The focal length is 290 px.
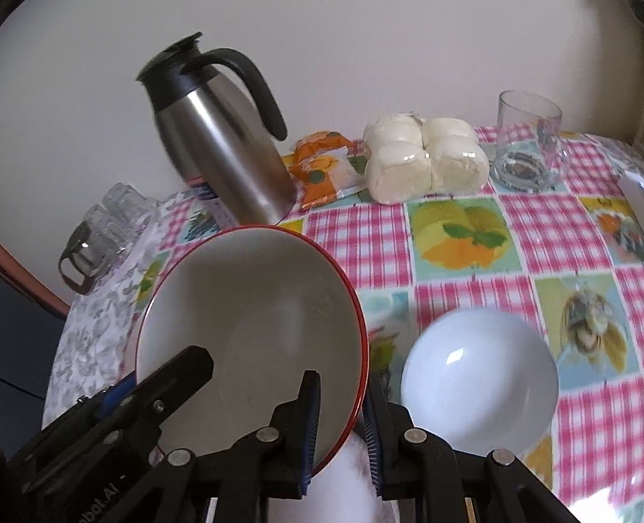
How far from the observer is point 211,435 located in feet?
0.407

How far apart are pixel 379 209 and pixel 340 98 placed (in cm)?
22.4

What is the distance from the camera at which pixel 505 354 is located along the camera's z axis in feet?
0.608

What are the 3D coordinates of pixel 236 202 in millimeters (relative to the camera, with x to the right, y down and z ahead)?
(-107, -76, 353)

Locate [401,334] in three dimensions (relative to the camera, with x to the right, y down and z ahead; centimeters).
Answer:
(7.3, 6.6, 25.2)

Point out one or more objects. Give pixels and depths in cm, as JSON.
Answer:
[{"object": "red-rimmed bowl", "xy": [256, 328], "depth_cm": 16.1}]

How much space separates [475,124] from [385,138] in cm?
23.8

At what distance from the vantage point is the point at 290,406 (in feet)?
0.303

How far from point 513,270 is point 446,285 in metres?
0.075

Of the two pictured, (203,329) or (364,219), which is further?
(364,219)

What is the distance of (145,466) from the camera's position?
0.208 ft

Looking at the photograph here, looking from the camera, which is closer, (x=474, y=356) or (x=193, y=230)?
(x=474, y=356)

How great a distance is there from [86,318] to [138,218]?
9.44 inches

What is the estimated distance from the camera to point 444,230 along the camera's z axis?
301 mm

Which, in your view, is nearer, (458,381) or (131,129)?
(458,381)

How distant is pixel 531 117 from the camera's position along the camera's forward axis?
0.227 metres

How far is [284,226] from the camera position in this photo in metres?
0.391

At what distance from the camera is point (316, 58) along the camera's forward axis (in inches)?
14.74
